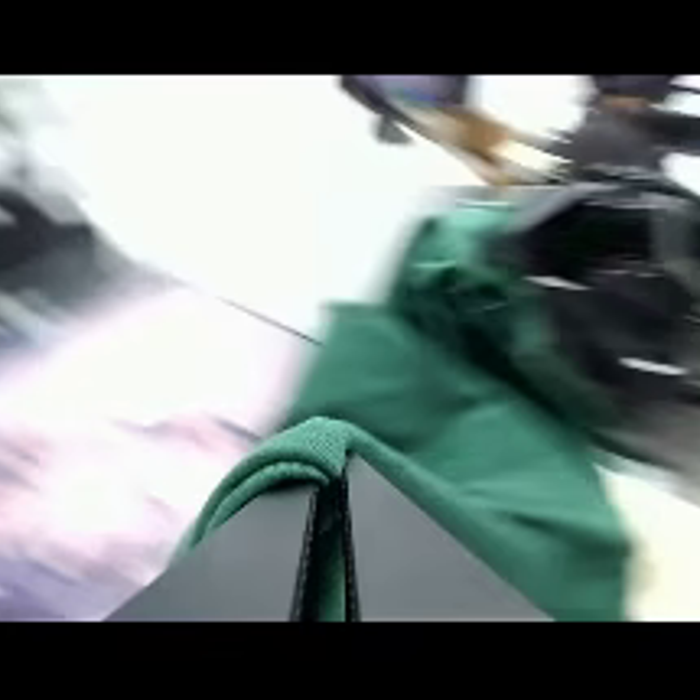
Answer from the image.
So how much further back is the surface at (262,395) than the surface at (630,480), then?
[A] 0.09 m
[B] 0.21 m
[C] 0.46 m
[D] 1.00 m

[B] 0.21 m

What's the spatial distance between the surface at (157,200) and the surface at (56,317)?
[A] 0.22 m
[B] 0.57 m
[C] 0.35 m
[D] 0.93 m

[B] 0.57 m

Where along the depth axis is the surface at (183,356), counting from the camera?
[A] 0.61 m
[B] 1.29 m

[B] 1.29 m

